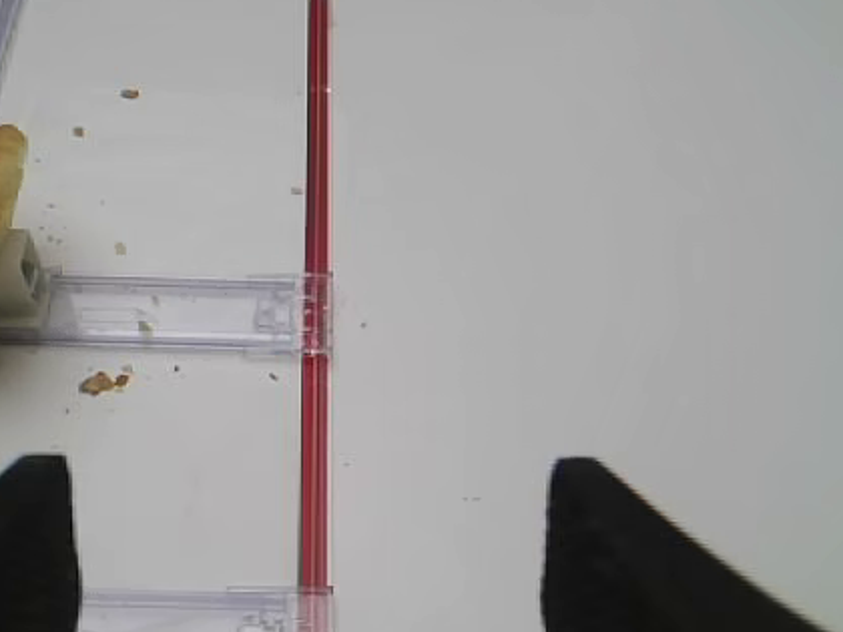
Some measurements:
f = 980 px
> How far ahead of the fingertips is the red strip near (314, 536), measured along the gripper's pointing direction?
19.0 cm
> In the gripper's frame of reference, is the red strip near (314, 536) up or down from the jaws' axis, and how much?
14.6 cm down
